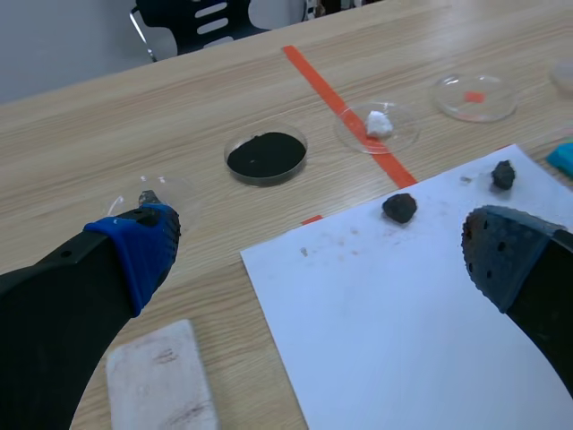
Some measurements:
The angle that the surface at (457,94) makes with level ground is 0°.
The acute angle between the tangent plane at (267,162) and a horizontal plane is 2°.
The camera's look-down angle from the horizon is 51°.
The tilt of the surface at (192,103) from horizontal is 0°.
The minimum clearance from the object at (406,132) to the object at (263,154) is 38 millimeters.
